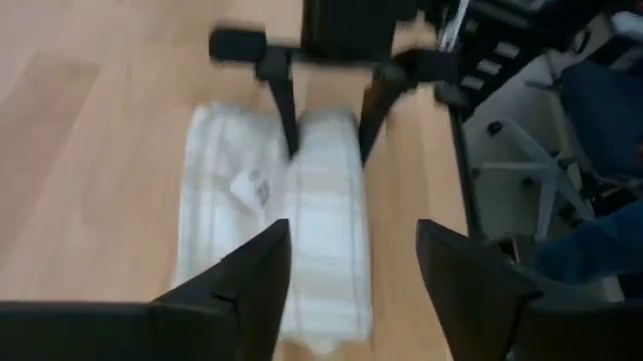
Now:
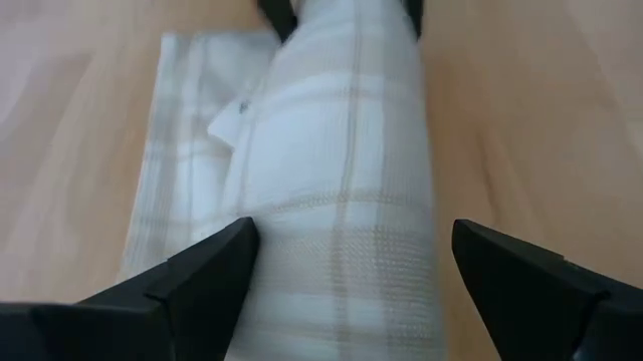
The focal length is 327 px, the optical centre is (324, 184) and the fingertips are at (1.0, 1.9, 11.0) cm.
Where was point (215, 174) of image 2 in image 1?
[233, 223]
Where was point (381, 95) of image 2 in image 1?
[360, 214]
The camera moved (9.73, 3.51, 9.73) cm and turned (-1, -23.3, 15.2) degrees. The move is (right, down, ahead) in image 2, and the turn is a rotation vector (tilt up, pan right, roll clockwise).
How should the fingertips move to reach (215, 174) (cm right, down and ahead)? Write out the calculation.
Match in image 1: (233, 223)
Lens distortion: small
Corrected for the turn = (233, 223) rotated by (1, 23.3, -15.2) degrees = (379, 221)
Parallax in x = 379 - 215 = 164 px
Pixels from centre = 379 - 324 = 55 px
Depth = (focal length * move right - pixels from centre * move ahead) / parallax = (327 * 9.73 - 55 * 9.73) / 164 = (3181.71 - 535.15) / 164 = 2646.56 / 164 = 16.1 cm
Right of the camera = (x - centre x) * depth / focal length = (215 - 324) * 16.1 / 327 = -5.4 cm
Down from the camera = (y - centre y) * depth / focal length = (174 - 184) * 16.1 / 327 = -0.5 cm
From the fingertips = (right, down, depth) - fingertips = (-5.4, -0.5, 16.1) - (1.0, 1.9, 11.0) = (-6.4, -2.4, 5.1) cm
Between the fingers? no
